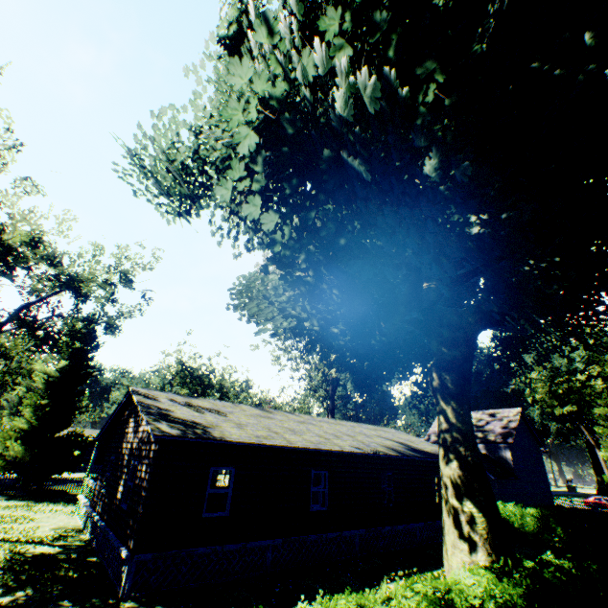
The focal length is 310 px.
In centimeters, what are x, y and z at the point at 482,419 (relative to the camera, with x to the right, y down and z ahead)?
(2402, 1552, 4127)

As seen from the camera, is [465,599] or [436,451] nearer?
[465,599]

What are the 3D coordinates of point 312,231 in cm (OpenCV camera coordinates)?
(29, -255, 1080)

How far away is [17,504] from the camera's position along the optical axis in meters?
21.2

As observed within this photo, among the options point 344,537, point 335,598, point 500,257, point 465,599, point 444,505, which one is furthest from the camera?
point 344,537

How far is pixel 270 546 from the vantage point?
12.2 meters

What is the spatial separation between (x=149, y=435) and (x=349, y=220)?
11.2 meters

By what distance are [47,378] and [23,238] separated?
16.5 meters

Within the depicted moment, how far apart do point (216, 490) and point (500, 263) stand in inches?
508

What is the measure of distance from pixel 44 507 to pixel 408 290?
1106 inches

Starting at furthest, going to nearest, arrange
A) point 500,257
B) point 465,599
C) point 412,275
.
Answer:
point 500,257 → point 412,275 → point 465,599

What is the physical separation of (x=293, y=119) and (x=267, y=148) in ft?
3.32

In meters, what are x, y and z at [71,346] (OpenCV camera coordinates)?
(-16.46, 3.02, 21.73)

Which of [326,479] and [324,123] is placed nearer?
[324,123]

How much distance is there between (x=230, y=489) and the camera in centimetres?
1188

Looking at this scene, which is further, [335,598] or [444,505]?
[444,505]

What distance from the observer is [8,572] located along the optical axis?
10465 millimetres

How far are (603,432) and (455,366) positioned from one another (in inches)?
2529

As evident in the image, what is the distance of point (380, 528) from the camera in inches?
618

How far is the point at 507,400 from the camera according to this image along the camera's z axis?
258 feet

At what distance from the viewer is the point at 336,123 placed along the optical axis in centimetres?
505

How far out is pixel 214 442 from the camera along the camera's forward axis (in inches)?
429

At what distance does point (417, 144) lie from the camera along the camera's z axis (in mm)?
4548
